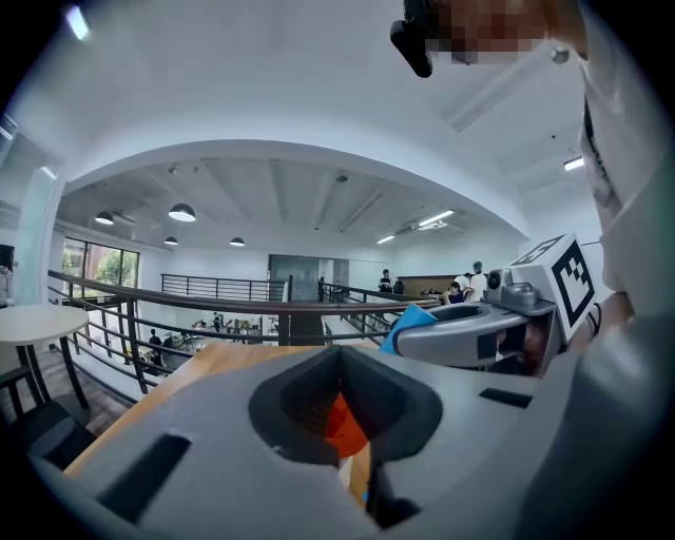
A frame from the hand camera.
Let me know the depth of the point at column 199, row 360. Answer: I'd say 54.7 centimetres.
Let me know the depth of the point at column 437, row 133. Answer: I'd say 152.3 centimetres.
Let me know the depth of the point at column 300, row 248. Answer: I'd say 646.5 centimetres.
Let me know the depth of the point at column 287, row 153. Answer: I'd say 110.6 centimetres.
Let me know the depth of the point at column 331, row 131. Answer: I'd say 110.4 centimetres.
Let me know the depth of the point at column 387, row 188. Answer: I'd say 374.0 centimetres.
